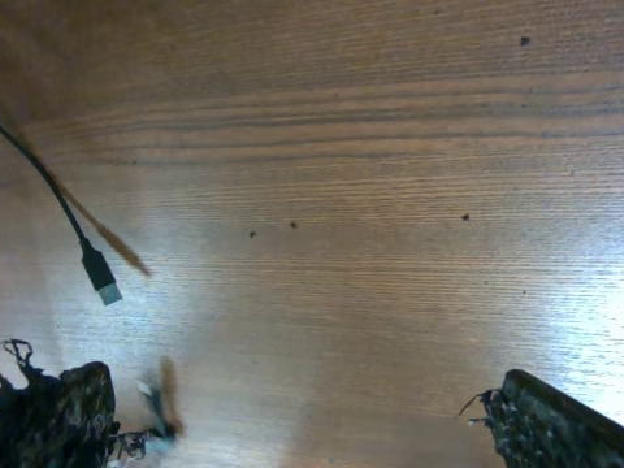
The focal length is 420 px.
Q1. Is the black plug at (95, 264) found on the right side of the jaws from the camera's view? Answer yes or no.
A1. No.

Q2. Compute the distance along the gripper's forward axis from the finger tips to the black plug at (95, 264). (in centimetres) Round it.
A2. About 20 cm, forward only.

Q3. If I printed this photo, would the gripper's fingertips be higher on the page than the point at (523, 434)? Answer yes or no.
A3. Yes.

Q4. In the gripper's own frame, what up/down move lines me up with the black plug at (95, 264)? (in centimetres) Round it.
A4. Move the gripper 8 cm down.

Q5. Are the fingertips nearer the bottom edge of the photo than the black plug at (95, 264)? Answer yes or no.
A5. Yes.

